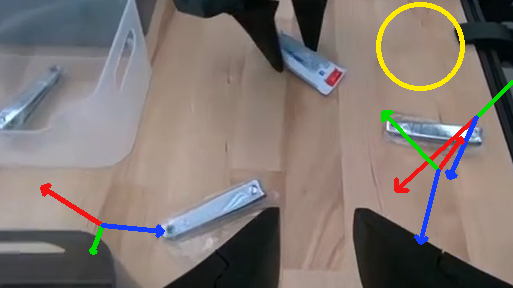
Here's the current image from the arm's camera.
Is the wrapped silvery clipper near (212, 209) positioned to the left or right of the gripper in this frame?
Left
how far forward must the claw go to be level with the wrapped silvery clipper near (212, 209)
143 millimetres
